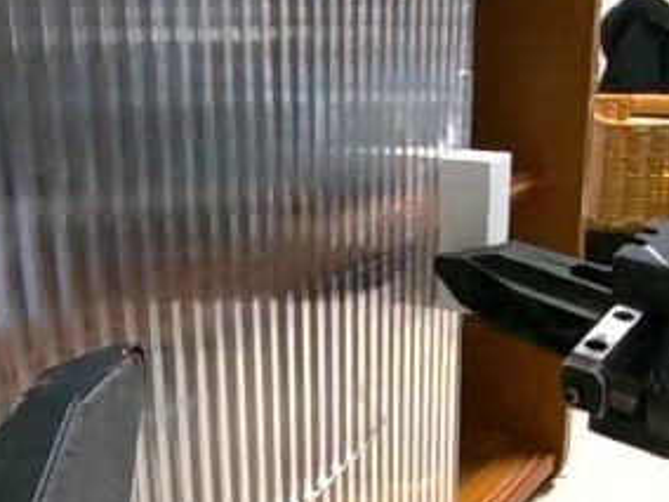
Which one is deeper in the image, pixel (618, 373) or pixel (486, 229)?
=> Pixel (486, 229) is deeper.
does pixel (540, 312) sit further than 20 centimeters away from the lens
=> yes
How much distance lies between pixel (540, 312) and pixel (170, 361), point to point in cm?
=> Straight line: 12.8 centimeters.
depth of pixel (342, 78)
Give it in cm.
=> It's roughly 28.4 centimeters from the lens.
Looking at this photo, is pixel (542, 432) or pixel (170, 361) farther from where the picture was taken?
=> Pixel (542, 432) is further away.
